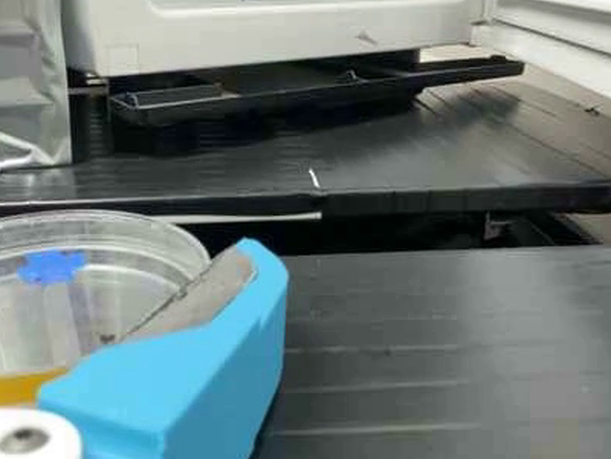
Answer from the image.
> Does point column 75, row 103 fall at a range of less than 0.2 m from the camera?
Nope
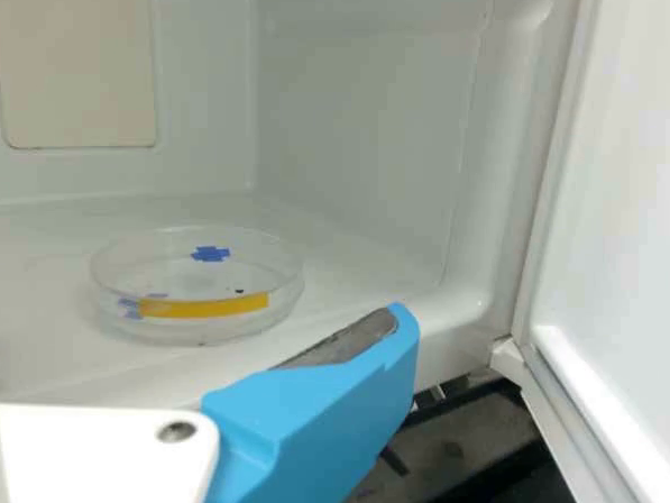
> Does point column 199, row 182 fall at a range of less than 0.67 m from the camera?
Yep
